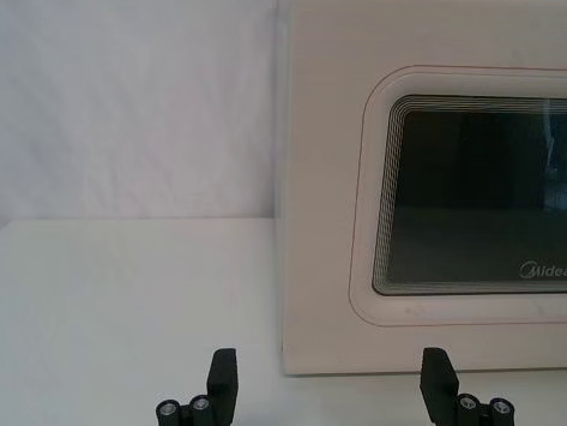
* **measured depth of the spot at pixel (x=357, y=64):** 23 cm
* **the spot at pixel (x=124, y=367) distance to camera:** 36 cm
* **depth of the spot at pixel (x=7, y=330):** 39 cm
